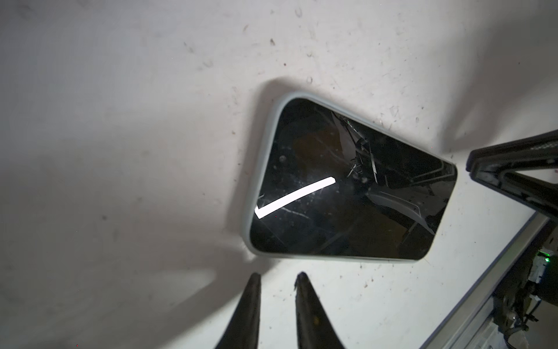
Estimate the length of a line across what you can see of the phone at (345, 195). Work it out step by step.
True size ≈ 7.4 cm
Edges: (324, 256), (371, 124)
Apparent size = sqrt((371 - 324)^2 + (256 - 124)^2) = 140 px
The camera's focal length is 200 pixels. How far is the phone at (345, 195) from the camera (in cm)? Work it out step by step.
Depth = focal length * true size / apparent size = 200 * 7.4 / 140 = 10.6 cm
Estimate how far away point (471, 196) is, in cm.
18.9
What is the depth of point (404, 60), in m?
0.122
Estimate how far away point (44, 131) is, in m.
0.062
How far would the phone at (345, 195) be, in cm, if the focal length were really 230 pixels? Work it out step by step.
Depth = focal length * true size / apparent size = 230 * 7.4 / 140 = 12.2 cm
